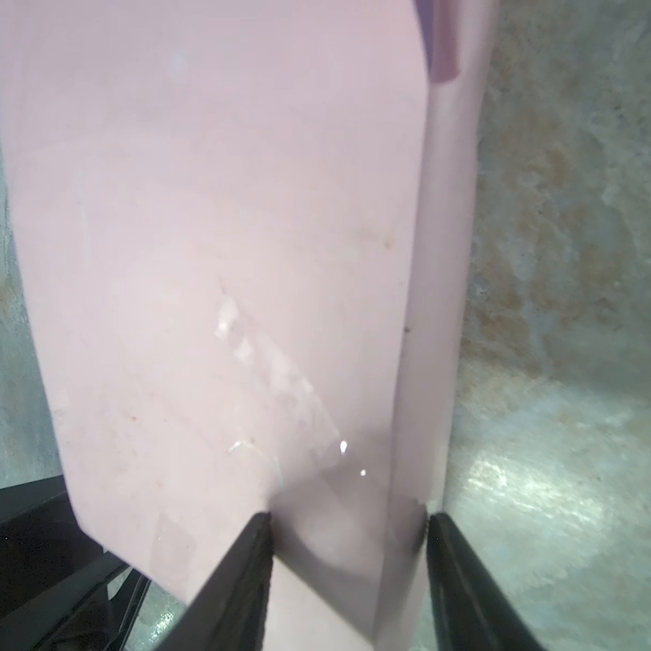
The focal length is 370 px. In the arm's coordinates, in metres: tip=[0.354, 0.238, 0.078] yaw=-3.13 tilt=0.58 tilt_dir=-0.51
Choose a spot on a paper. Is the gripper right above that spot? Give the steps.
Paper: pixel (224, 225)
Going straight down, the gripper lands at: (347, 534)
Gap right in the image ~ -0.017 m
Gap up in the image ~ 0.071 m
Image right, in the arm's axes = (cos(yaw), sin(yaw)) = (cos(-3.13), sin(-3.13)) = (-1.000, -0.012)
Image up, in the arm's axes = (-sin(yaw), cos(yaw)) = (0.012, -1.000)
Move = gap right * image right + gap up * image up = -0.017 * (-1.000, -0.012) + 0.071 * (0.012, -1.000) = (0.018, -0.071) m
New position = tip + move = (0.354, 0.238) + (0.018, -0.071) = (0.372, 0.167) m
Distance to move = sqrt(0.018**2 + (-0.071)**2) = 0.073 m
Lined up (within 0.02 m)? 0.073 >= 0.02, so no
